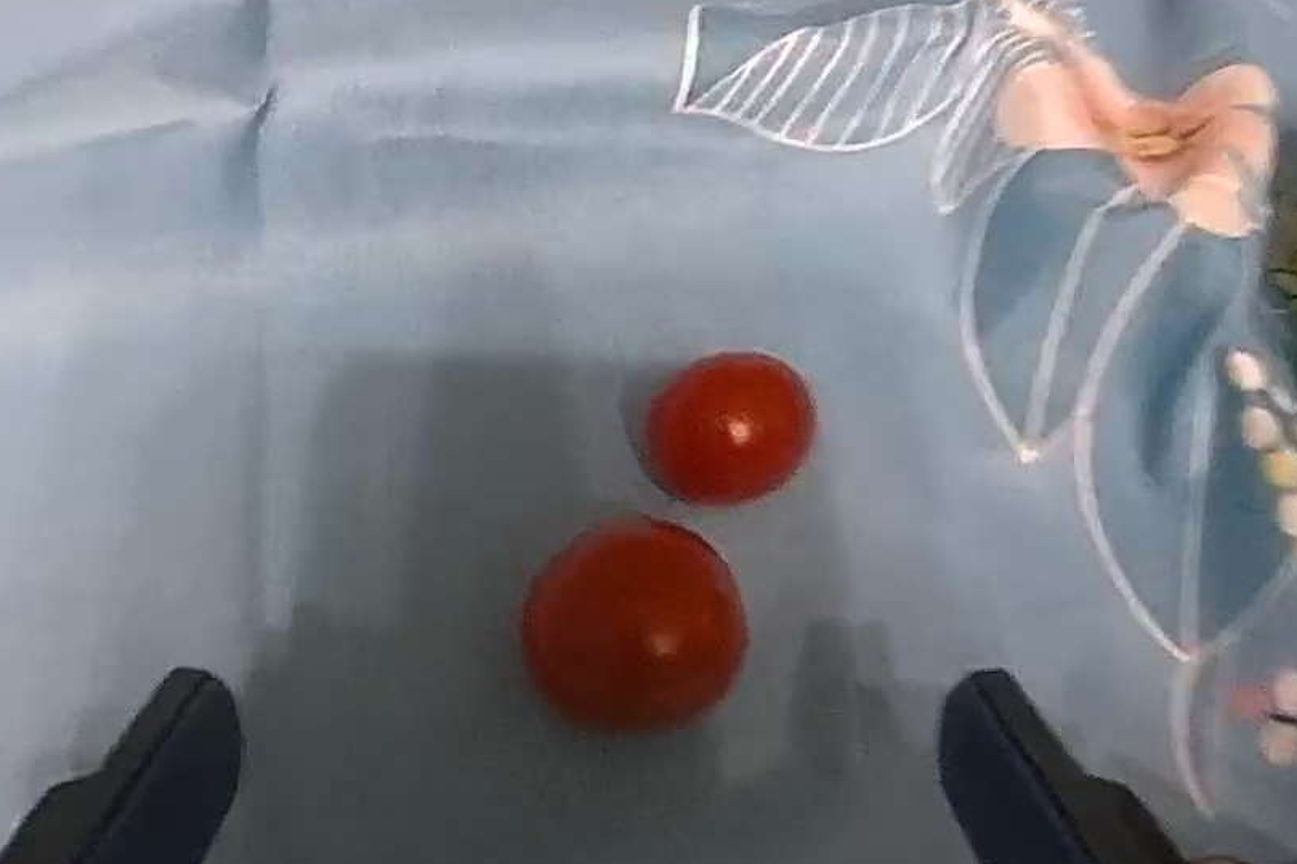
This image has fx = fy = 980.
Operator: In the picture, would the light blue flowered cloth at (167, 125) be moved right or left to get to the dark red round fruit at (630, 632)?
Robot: Right.
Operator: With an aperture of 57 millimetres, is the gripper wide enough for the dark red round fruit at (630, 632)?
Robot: Yes.
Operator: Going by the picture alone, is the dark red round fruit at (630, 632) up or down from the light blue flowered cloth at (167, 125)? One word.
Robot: Down.
